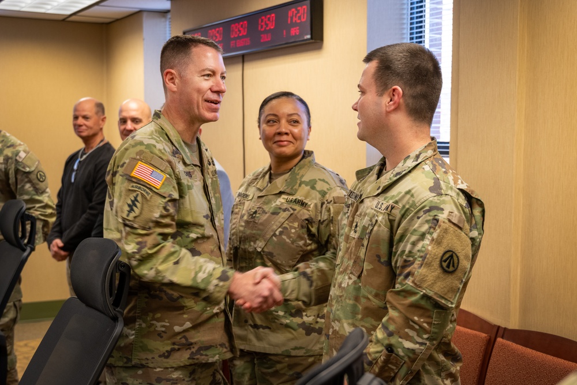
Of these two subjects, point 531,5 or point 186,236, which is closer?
point 186,236

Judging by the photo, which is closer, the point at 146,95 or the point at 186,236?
the point at 186,236

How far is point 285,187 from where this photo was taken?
254 centimetres

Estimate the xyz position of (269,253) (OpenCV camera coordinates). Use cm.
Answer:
(-7, 24, 246)

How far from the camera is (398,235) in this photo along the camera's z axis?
1.60 metres

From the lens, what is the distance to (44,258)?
6.33 metres

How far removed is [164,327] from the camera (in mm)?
2033

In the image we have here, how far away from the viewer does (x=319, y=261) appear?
2.27m

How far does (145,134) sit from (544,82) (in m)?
1.55

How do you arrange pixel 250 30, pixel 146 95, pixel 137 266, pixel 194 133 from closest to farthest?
pixel 137 266 → pixel 194 133 → pixel 250 30 → pixel 146 95

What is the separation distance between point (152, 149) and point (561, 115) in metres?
1.54

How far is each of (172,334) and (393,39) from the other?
2.19 metres

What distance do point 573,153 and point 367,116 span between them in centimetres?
98

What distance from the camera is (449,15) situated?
3.21 meters

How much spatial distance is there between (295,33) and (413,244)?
2.57 meters

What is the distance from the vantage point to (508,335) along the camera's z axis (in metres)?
2.55

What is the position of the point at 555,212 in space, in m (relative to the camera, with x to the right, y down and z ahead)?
(1.04, 0.08, 2.41)

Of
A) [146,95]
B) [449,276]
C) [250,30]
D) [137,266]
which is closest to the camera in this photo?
[449,276]

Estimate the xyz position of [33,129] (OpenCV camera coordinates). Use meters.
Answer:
(-2.64, -0.65, 6.38)

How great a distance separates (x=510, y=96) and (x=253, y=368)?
1534mm

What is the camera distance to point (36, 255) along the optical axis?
6.31 m

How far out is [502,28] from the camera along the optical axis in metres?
2.56

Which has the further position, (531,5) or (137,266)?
(531,5)
